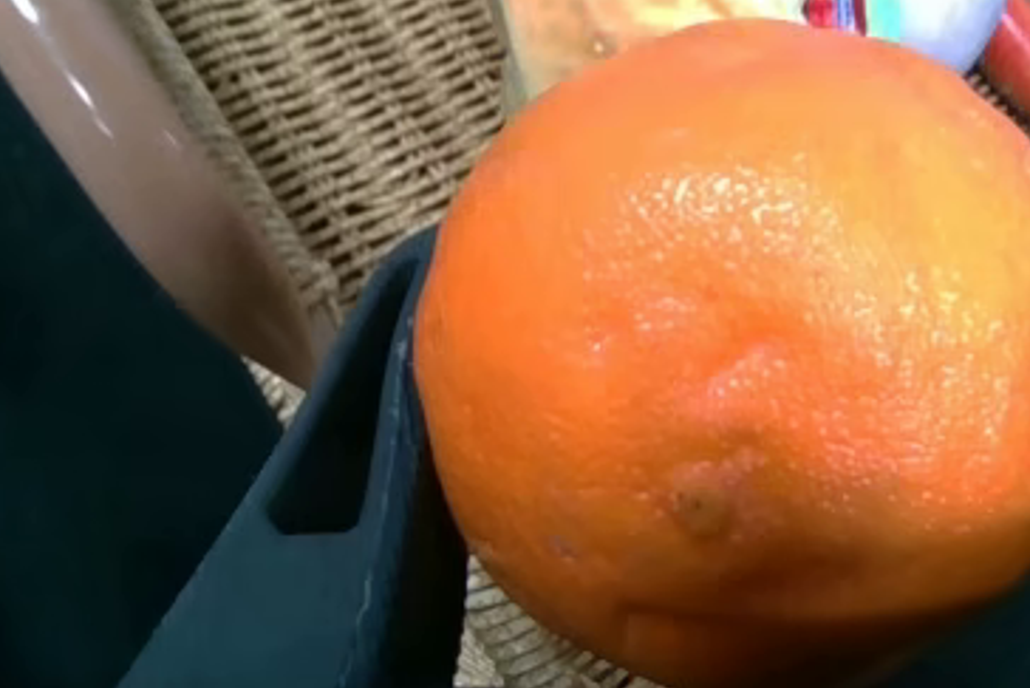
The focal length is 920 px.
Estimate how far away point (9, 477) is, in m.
0.18
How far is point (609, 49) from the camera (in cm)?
21.7
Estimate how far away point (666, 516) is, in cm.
7.1
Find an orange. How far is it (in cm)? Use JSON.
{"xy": [759, 346], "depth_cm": 7.0}
